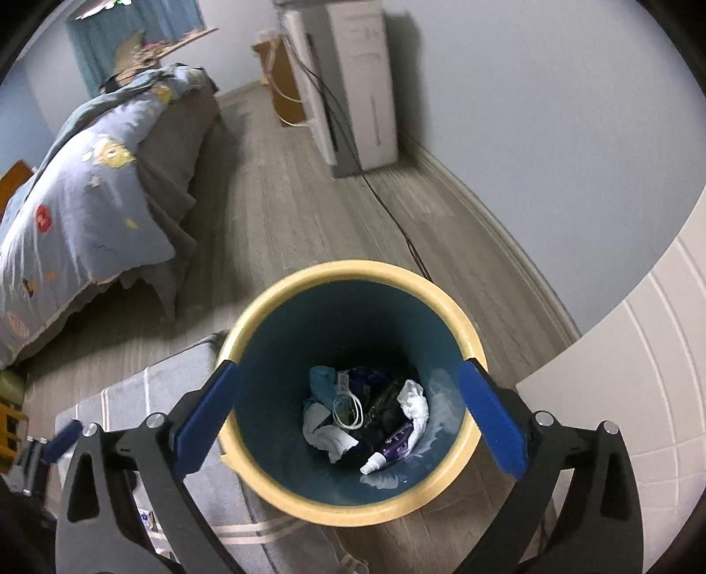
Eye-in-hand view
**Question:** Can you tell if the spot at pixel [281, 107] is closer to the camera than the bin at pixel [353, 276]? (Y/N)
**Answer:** N

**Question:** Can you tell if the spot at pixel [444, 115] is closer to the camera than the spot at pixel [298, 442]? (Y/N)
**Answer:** N

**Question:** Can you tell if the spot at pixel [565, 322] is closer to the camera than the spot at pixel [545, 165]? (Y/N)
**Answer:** N

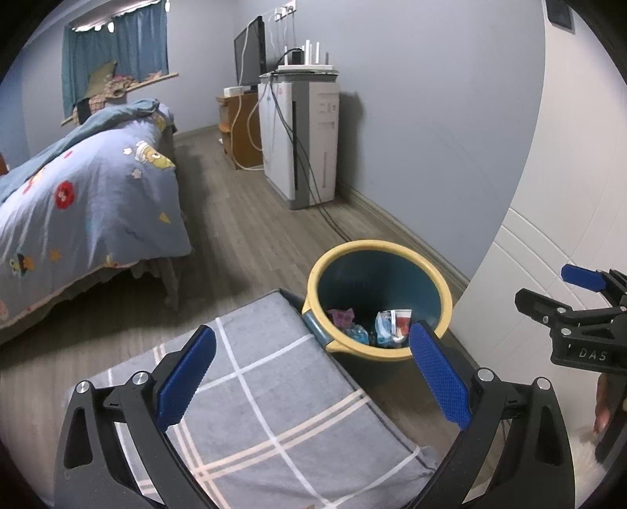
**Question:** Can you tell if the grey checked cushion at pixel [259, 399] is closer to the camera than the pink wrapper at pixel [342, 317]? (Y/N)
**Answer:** Y

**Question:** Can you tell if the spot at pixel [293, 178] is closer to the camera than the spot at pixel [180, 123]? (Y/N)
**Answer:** Y

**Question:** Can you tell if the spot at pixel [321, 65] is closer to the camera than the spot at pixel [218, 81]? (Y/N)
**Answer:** Y

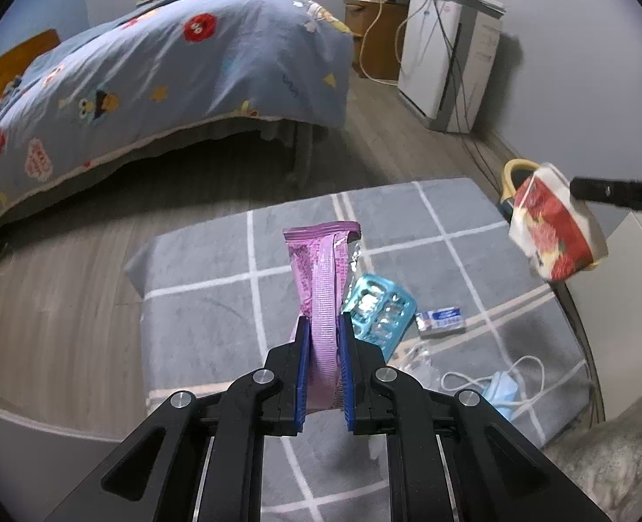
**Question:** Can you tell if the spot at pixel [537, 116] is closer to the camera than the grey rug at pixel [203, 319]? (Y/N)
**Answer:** N

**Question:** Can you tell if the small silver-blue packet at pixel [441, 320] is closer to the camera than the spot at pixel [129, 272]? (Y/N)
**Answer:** Y

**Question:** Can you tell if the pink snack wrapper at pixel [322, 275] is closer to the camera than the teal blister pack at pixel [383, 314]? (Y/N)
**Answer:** Y

